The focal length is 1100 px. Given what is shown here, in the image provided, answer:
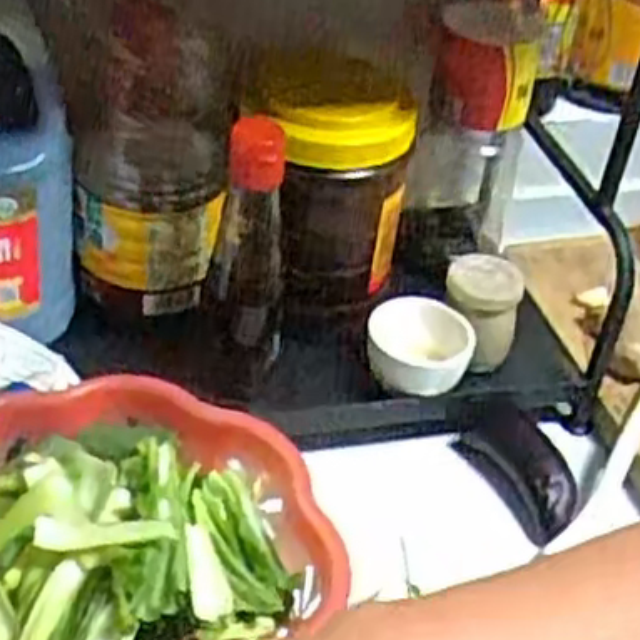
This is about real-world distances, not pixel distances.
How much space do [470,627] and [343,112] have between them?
450mm

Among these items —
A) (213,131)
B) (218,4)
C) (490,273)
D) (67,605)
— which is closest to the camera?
(67,605)

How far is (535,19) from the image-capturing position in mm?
839

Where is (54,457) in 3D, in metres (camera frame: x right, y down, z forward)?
(-0.152, 0.078, 0.623)

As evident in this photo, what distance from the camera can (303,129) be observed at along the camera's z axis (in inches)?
27.69

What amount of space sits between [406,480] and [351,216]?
193 mm

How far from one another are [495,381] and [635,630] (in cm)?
45.8

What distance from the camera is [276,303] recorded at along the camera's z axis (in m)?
0.732

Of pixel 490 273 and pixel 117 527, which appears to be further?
pixel 490 273

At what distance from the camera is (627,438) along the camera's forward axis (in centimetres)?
78.6

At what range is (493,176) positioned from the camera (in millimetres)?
855

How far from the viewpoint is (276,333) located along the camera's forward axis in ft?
2.483

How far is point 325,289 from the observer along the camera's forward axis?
80.6 centimetres

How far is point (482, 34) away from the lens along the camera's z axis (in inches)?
32.70

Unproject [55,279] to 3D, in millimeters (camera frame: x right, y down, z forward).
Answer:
(-179, -27, 736)

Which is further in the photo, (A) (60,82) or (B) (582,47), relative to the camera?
(B) (582,47)

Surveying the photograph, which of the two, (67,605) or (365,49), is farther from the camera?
(365,49)

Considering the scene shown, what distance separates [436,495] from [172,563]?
0.260 m

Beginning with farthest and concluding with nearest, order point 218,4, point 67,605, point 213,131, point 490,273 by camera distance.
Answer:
1. point 490,273
2. point 213,131
3. point 218,4
4. point 67,605

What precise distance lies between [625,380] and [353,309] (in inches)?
8.01

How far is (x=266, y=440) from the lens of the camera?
65.1 cm

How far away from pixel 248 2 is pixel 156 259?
0.648 feet

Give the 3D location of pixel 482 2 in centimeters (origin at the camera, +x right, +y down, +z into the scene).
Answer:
(11.3, -22.2, 76.4)
